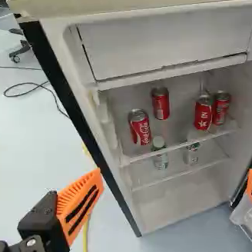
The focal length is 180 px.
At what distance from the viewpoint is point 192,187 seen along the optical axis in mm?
802

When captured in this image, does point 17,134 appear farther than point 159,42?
Yes

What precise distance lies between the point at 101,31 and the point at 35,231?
0.917 feet

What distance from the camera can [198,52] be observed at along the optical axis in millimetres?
354

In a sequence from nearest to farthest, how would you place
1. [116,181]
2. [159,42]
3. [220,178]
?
[159,42] < [116,181] < [220,178]

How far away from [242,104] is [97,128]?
1.416 ft

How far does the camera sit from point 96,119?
325 millimetres

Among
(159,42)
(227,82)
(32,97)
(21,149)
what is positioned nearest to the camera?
(159,42)

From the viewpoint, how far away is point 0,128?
4.710 feet

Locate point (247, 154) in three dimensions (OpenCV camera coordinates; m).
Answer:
(0.400, 0.097, 0.535)

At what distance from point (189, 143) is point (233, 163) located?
10.23 inches

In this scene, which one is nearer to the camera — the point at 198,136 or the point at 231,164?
the point at 198,136

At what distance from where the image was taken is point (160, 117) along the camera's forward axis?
625 mm

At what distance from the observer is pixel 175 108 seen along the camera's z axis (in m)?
0.743

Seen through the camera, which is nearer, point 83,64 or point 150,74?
point 83,64

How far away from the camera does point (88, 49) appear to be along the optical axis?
32.4 cm

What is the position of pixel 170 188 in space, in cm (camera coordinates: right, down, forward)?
(20.2, 29.4, 82.5)

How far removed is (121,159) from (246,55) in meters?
0.422

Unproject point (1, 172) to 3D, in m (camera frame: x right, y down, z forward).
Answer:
(-0.631, 0.248, 1.140)

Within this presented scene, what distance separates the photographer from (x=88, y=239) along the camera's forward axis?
76.7 centimetres

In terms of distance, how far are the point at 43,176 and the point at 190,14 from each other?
39.90 inches

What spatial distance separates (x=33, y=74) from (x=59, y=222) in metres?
2.082

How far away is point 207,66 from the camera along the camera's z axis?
38.2cm
